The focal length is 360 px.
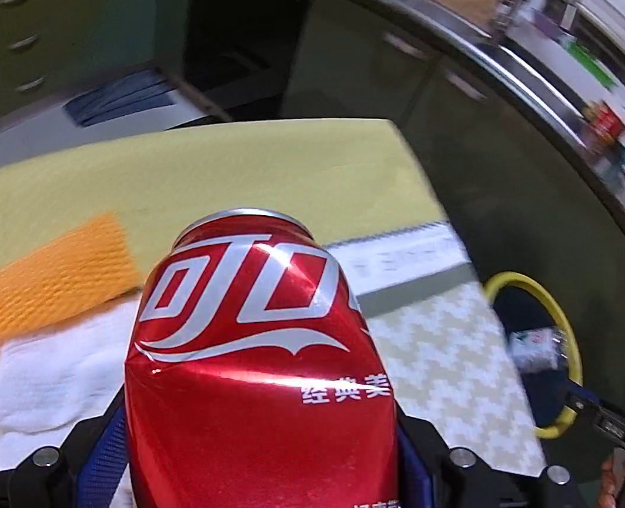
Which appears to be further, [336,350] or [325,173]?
[325,173]

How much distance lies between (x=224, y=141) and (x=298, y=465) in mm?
304

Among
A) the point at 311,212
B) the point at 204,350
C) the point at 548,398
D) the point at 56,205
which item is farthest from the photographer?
the point at 548,398

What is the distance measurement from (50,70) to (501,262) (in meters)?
1.797

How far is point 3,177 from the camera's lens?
0.750 feet

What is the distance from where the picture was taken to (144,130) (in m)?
1.335

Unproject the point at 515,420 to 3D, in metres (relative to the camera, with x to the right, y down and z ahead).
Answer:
(0.201, 0.148, 0.280)

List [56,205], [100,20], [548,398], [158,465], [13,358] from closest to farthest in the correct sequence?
[158,465] → [13,358] → [56,205] → [548,398] → [100,20]

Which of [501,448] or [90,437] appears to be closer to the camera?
[90,437]

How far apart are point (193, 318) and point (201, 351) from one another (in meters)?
0.010

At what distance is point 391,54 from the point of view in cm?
80.2

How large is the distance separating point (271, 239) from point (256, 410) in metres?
0.051

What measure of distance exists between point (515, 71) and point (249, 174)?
2.843 ft

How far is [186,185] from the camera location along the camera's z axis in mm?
291

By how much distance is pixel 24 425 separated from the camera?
148 mm

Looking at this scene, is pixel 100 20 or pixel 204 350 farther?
pixel 100 20

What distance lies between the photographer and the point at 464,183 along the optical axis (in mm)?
851

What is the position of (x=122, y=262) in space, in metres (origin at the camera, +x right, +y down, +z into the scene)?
(-0.130, 0.004, 0.224)

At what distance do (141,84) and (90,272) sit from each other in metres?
1.669

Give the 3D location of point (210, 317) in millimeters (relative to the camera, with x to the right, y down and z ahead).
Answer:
(-27, 17, 92)

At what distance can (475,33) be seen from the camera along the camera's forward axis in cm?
88.6

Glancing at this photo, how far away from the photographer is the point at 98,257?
218 millimetres

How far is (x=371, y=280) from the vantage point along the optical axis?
0.308 m
